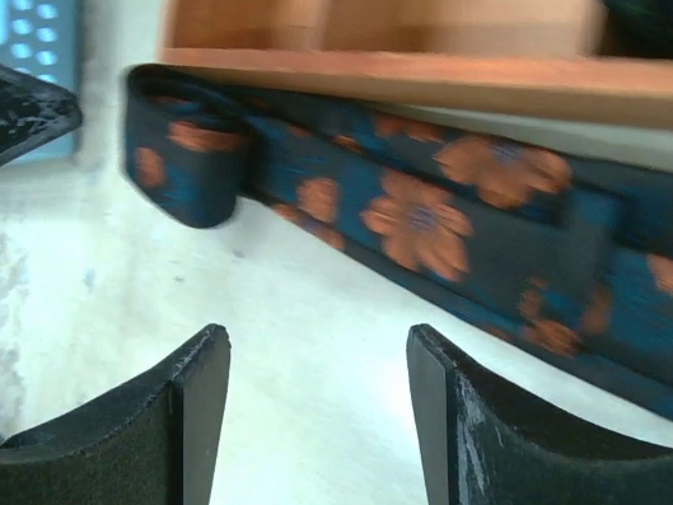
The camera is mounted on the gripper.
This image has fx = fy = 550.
Input: Estimate depth: the point at x=59, y=288. Use a full sentence.
Output: The image puts the point at x=59, y=288 at a depth of 39.5 centimeters.
Input: Is the point at x=622, y=69 more distant from the camera than 9.3 centimeters?
Output: Yes
Input: which is nearer, the point at x=409, y=65 or the point at x=4, y=225
Use a full sentence.
Output: Comparing the point at x=409, y=65 and the point at x=4, y=225, the smaller distance from the camera belongs to the point at x=409, y=65.
Input: How far back from the lens is the point at x=220, y=57? Use a full sentence.
Output: The point at x=220, y=57 appears at a camera distance of 20.8 centimeters.
Input: From the camera, how far is the point at x=551, y=351? Use a full sentence.
Output: The point at x=551, y=351 sits 16.7 centimeters from the camera.
